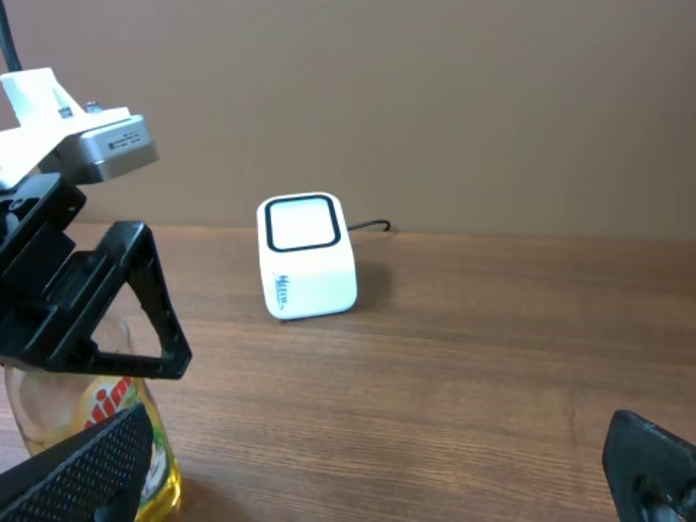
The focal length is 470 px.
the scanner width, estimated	8.8 centimetres
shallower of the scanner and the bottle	The bottle
